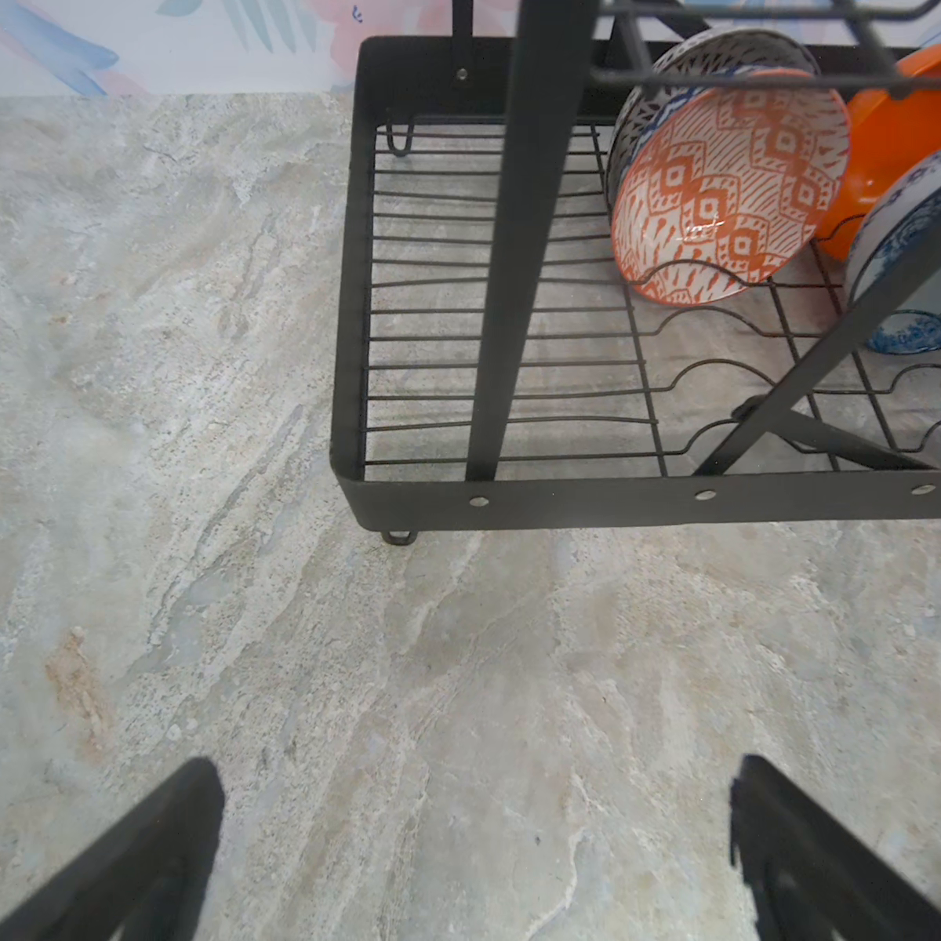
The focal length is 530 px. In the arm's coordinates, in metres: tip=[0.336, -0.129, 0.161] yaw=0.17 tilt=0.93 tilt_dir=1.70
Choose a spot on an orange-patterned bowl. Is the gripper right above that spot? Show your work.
Orange-patterned bowl: at (728, 189)
Going straight down, the gripper lands at: (462, 766)
Offset right in the image ≈ 0.153 m
Offset up in the image ≈ 0.284 m
Image right, in the arm's axes = (cos(yaw), sin(yaw)) = (cos(0.17), sin(0.17)) = (0.986, 0.169)
Image up, in the arm's axes = (-sin(yaw), cos(yaw)) = (-0.169, 0.986)
Move = offset right × image right + offset up × image up = 0.153 × (0.986, 0.169) + 0.284 × (-0.169, 0.986) = (0.103, 0.306) m
Goal = tip + move = (0.336, -0.129) + (0.103, 0.306) = (0.439, 0.177) m
Distance to move = √(0.103² + 0.306²) = 0.323 m
Lined up (within 0.02 m)? 0.323 ≥ 0.02, so no
